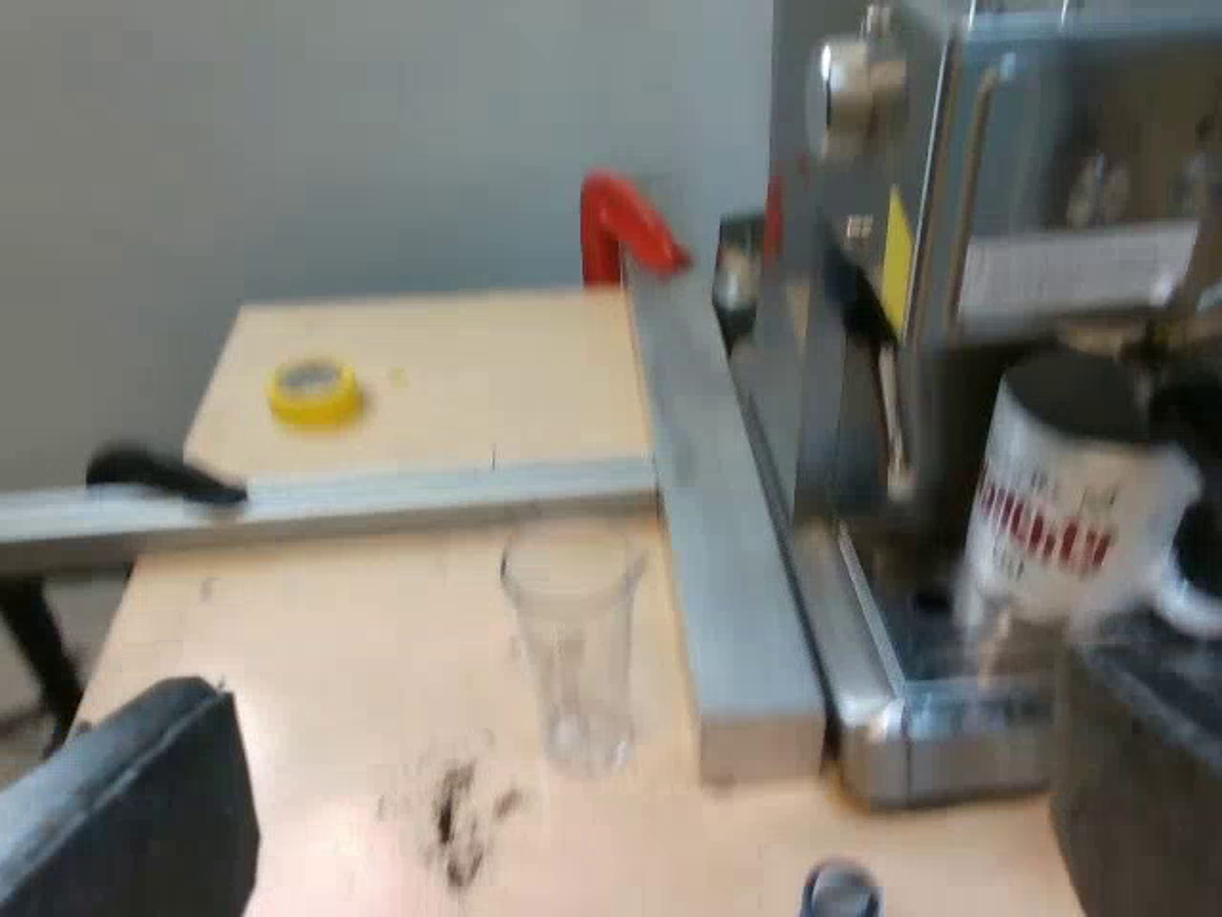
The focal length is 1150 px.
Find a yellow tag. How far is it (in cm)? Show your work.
Pixel: (898, 262)
Edge pixels: (892, 324), (902, 201)
Apparent span = √((902 - 892)² + (324 - 201)²) = 123 px
Actual span ≈ 4.0 cm
Distance from the camera = focal length × actual span / apparent span = 1150 × 4.0 / 123 = 37.4 cm
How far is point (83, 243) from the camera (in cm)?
94.8
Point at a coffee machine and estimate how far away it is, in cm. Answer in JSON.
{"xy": [995, 186], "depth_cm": 32.9}
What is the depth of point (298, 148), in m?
0.909
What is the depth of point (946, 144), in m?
0.322
